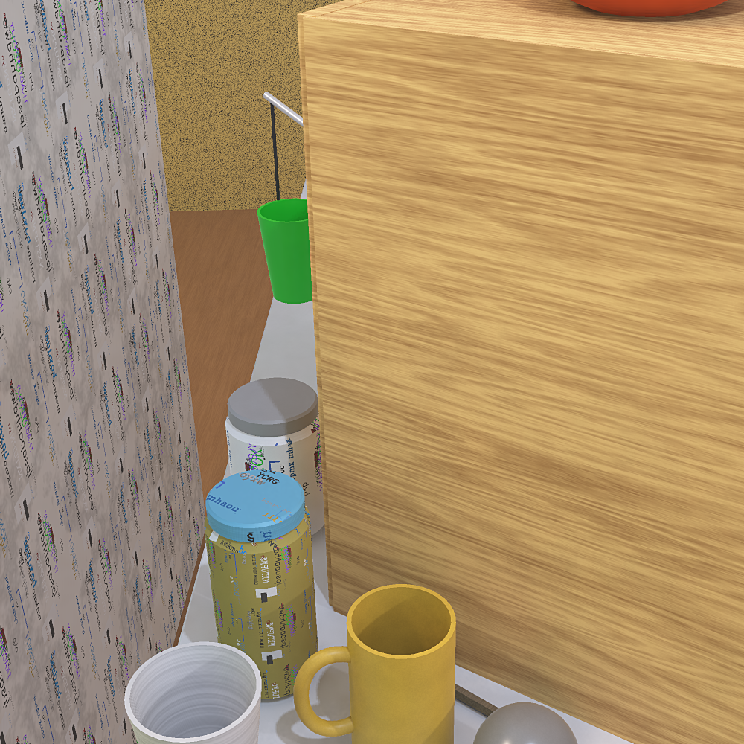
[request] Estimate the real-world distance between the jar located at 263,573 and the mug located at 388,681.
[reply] The direct distance between the jar located at 263,573 and the mug located at 388,681 works out to 109 millimetres.
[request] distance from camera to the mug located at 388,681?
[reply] The z-distance from the camera to the mug located at 388,681 is 659 millimetres.
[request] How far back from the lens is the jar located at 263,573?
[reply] Relative to the camera, the jar located at 263,573 sits at a depth of 706 millimetres.
